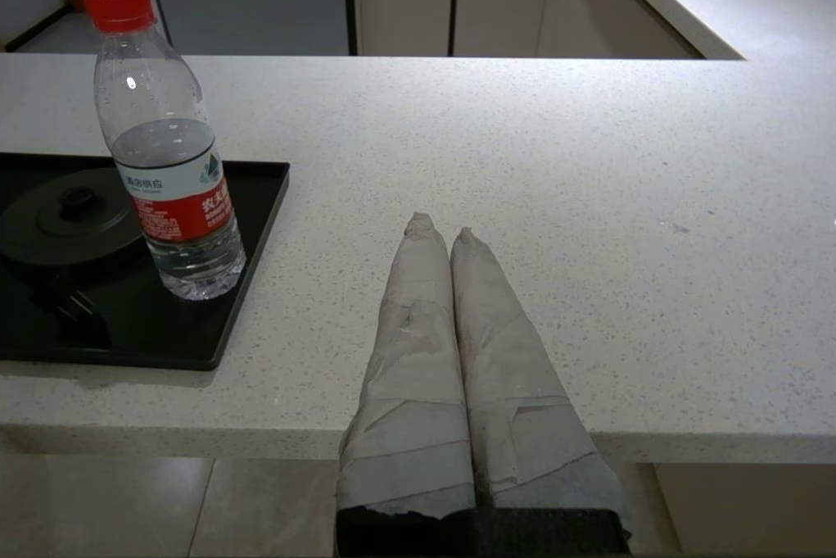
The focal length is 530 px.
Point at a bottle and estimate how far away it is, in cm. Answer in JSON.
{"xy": [176, 179], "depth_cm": 33.1}
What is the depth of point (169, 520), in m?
1.07
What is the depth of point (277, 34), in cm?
183.4
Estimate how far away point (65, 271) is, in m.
0.42
